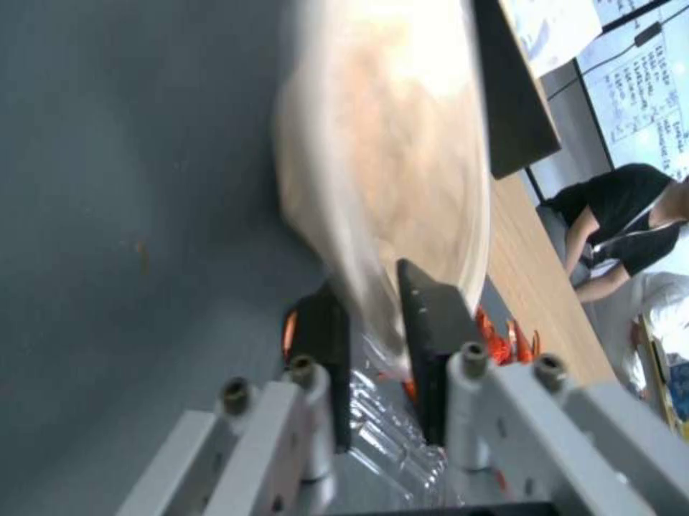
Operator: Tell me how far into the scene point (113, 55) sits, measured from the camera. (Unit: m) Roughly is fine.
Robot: ~0.14 m
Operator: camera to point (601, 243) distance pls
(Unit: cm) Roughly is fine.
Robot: ~168 cm
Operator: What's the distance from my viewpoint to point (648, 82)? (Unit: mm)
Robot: ~1948 mm
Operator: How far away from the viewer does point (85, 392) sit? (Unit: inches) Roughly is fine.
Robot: ~4 in
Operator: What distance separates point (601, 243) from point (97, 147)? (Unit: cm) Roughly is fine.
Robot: ~206 cm
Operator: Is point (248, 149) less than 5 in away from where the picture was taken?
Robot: no
